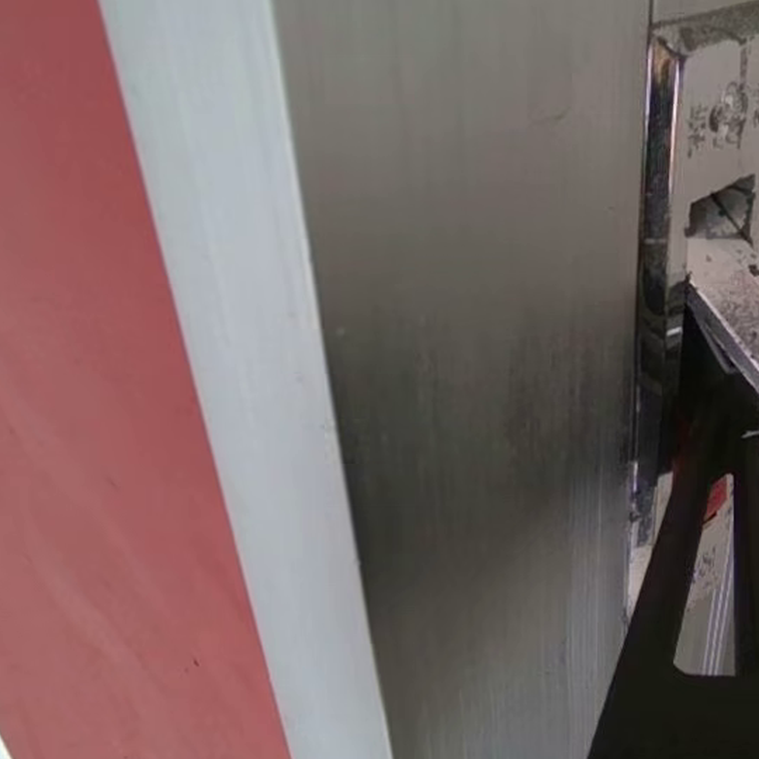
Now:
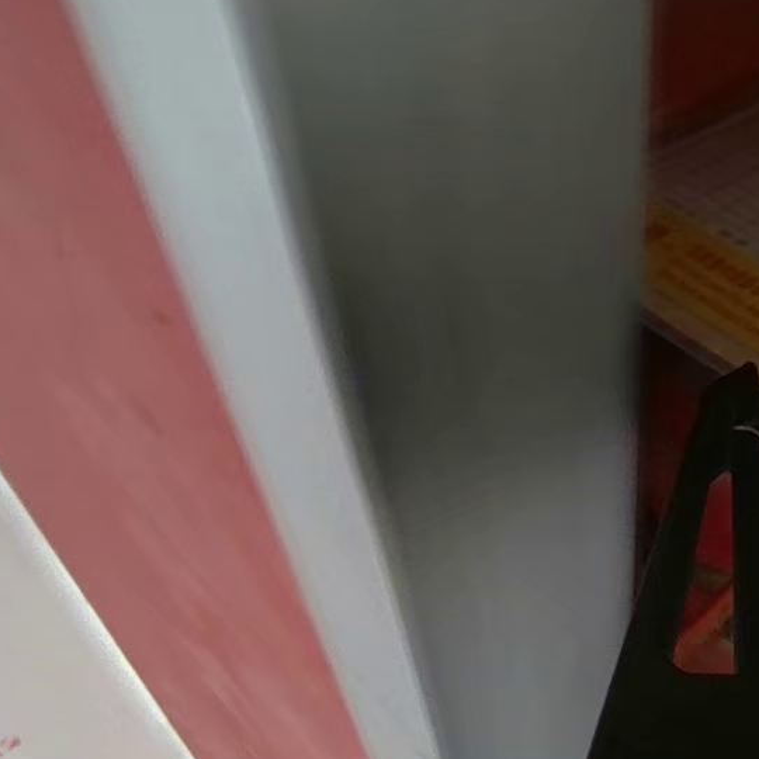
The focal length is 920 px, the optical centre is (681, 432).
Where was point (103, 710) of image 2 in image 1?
out of view
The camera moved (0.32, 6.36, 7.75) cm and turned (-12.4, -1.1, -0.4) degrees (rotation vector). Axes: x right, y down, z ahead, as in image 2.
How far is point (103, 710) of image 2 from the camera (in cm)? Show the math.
In image 1: out of view, so can't triangulate
Depth ≈ 32.8 cm
